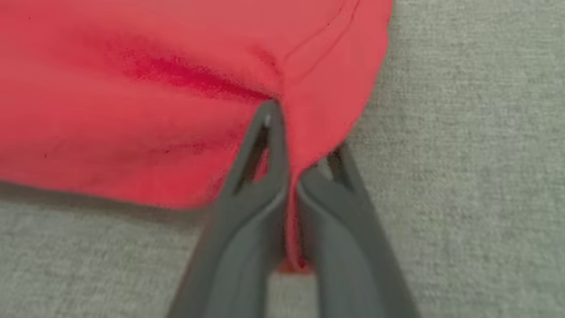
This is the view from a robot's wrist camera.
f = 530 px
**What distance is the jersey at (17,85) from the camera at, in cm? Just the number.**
15

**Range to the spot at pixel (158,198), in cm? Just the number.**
15

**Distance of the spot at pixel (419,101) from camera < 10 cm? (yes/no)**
no

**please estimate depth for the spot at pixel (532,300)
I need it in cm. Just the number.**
13

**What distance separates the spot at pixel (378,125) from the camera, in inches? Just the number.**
7

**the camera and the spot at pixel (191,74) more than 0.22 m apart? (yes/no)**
no

